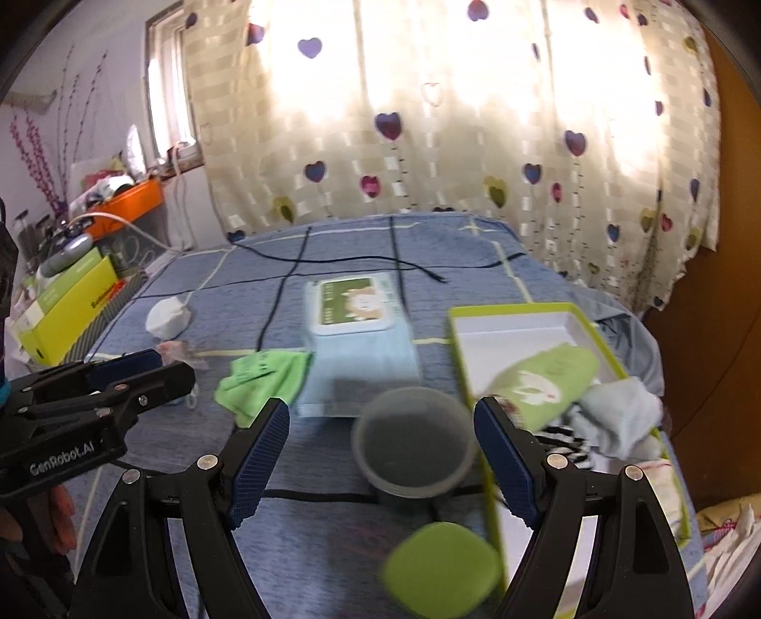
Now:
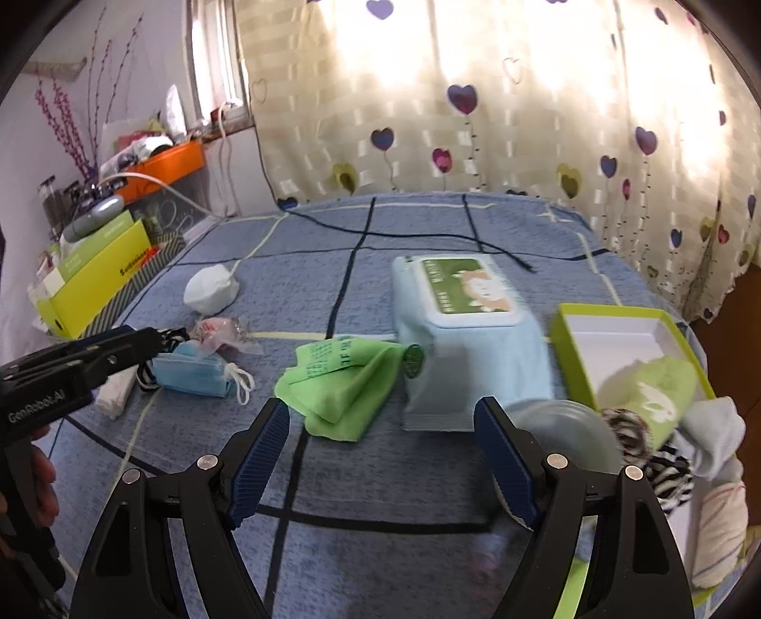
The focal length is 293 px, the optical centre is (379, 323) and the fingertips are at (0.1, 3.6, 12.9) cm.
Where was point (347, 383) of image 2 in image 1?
[265, 386]
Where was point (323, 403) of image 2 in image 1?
[248, 403]
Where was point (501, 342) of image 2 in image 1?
[371, 344]
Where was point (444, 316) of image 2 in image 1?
[323, 326]
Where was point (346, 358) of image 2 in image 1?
[263, 366]
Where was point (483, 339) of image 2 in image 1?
[355, 343]
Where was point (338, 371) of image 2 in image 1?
[259, 377]
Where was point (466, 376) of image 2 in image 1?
[342, 373]
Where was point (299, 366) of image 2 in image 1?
[232, 376]
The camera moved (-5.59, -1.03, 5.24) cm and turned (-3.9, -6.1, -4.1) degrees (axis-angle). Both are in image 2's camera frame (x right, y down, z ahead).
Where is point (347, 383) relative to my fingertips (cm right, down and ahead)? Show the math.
Same point in image 1: (265, 386)
Lens distortion: too large to triangulate
Depth by eye ≈ 20.4 cm
Right of the camera = (x − centre x) × depth / focal length = (347 − 379) × 20.4 / 293 = -2.2 cm
Down from the camera = (y − centre y) × depth / focal length = (383 − 323) × 20.4 / 293 = 4.2 cm
From the fingertips = (right, down, depth) − fingertips = (-2.2, 4.2, 20.4) − (0.1, 3.6, 12.9) = (-2.3, 0.6, 7.5) cm
Between the fingers? no
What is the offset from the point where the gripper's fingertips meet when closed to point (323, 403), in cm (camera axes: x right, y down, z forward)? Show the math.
Same point in image 1: (248, 403)
Lens distortion: too large to triangulate
Depth by eye ≈ 20.0 cm
Right of the camera ≈ -4.0 cm
Down from the camera ≈ 5.7 cm
From the fingertips = (right, down, depth) − fingertips = (-4.0, 5.7, 20.0) − (0.1, 3.6, 12.9) = (-4.1, 2.1, 7.1) cm
Between the fingers? no
